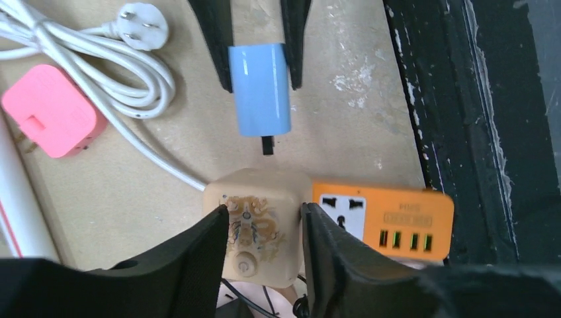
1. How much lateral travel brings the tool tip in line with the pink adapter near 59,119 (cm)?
17.2 to the left
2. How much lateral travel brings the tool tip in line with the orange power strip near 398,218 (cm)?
9.8 to the right
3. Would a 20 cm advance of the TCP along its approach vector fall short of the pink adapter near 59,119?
No.
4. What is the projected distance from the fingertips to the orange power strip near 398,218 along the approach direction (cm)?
3.5
